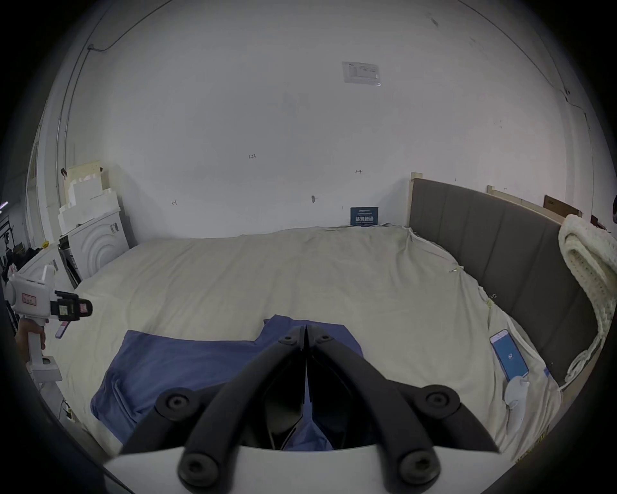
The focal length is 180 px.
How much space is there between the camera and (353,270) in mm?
618

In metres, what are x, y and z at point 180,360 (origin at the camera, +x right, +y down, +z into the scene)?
(-0.301, 0.264, 0.303)

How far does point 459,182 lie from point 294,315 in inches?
53.71

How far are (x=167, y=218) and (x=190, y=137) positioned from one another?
612 millimetres

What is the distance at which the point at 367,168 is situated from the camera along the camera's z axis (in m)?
0.97

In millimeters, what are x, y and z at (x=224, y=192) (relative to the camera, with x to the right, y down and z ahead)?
(-526, -345, 1029)

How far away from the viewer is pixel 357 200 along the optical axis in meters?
1.05

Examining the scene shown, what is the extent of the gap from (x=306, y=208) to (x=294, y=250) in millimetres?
368

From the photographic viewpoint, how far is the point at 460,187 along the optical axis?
52.9 cm

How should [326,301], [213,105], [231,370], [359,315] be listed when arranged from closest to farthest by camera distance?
[231,370], [359,315], [326,301], [213,105]

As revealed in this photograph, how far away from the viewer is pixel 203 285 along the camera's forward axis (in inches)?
22.74

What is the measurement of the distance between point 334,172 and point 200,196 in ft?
2.84

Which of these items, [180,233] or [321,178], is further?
[180,233]

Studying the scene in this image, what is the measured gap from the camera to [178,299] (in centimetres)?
50.1

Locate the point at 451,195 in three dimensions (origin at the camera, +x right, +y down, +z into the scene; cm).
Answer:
(57.7, -21.2, 57.7)

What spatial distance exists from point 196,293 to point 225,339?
0.25m

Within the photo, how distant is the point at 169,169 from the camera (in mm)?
949

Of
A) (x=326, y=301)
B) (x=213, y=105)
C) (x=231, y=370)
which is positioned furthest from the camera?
(x=213, y=105)

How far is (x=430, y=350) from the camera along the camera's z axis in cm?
30.0

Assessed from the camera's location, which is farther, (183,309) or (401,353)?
(183,309)

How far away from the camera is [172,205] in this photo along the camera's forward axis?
105.3 centimetres

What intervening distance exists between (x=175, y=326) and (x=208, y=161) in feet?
3.19

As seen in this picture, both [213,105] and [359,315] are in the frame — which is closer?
[359,315]
